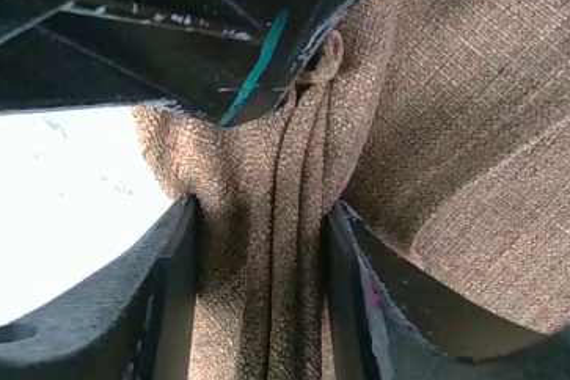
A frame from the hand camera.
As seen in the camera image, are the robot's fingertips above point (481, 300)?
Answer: Yes.
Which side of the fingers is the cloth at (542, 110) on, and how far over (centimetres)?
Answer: Right: 6.4 centimetres.
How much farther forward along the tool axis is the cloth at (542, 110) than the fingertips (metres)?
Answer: 0.012 metres.
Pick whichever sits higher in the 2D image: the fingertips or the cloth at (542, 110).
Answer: The cloth at (542, 110).
